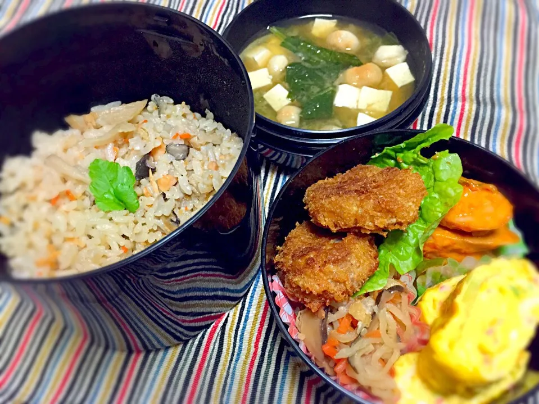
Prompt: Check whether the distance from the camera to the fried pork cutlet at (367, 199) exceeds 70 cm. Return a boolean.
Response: false

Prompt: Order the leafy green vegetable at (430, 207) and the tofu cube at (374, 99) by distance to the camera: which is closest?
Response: the leafy green vegetable

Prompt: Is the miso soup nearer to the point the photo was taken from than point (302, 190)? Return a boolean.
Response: false

